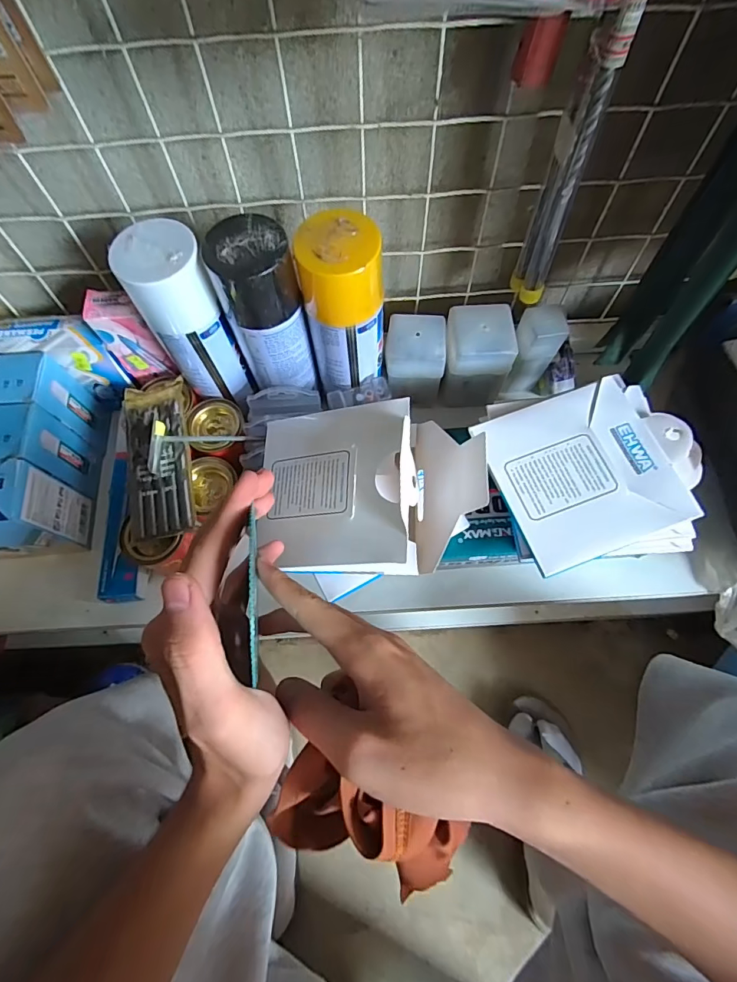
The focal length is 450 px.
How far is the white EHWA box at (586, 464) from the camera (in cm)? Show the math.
Opposite edges: (508, 507), (690, 427)
True span ≈ 15.5 cm
Apparent span = √((690 − 508)² + (507 − 427)²) = 199 px
Distance = focal length × true span ÷ apparent span = 450 × 15.5 ÷ 199 = 35.1 cm
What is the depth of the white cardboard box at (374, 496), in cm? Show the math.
Opposite edges: (262, 467), (486, 467)
True span ≈ 17.3 cm
Apparent span = 486 − 262 = 224 px
Distance = focal length × true span ÷ apparent span = 450 × 17.3 ÷ 224 = 34.8 cm
